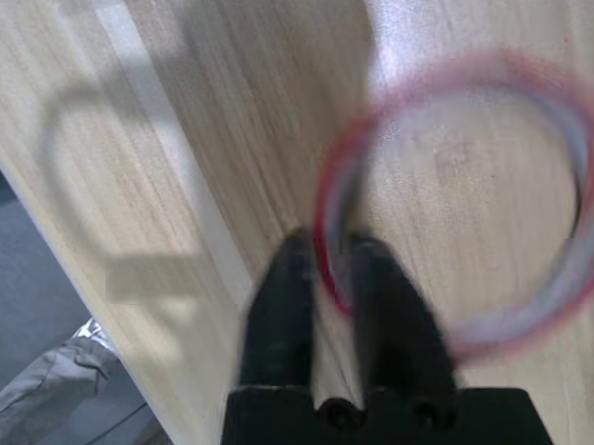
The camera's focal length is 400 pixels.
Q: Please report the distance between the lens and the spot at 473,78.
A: around 112 mm
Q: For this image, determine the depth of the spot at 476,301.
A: around 137 mm
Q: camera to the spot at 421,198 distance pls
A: around 125 mm
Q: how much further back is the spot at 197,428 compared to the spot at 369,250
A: around 37 mm
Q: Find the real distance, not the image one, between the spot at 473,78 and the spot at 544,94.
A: around 21 mm
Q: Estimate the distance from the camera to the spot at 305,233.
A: around 126 mm
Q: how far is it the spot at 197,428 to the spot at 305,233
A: around 86 mm
